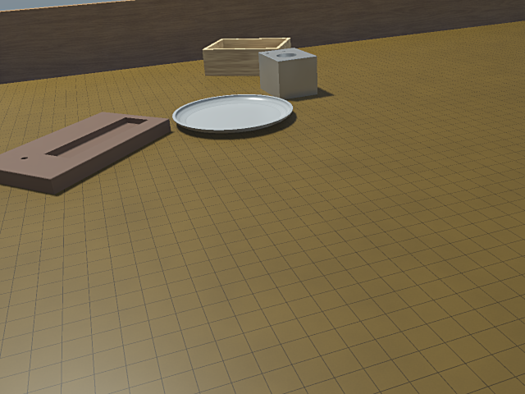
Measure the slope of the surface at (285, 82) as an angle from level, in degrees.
90 deg
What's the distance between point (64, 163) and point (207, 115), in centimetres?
22 cm
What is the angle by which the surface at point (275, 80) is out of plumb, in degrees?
0 deg
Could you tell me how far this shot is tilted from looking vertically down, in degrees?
64 deg
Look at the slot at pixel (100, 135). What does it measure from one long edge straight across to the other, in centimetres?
4 cm
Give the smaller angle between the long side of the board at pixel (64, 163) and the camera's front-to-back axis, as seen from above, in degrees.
27 deg
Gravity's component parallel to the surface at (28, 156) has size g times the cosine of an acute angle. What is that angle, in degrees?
88 deg
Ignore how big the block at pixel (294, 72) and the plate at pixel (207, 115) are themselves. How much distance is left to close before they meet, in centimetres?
2 cm
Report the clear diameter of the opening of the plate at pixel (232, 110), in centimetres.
15 cm
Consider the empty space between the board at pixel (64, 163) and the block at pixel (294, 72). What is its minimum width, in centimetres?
18 cm
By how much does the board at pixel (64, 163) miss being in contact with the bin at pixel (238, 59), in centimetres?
27 cm
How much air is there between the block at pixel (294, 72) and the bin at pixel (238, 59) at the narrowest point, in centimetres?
6 cm
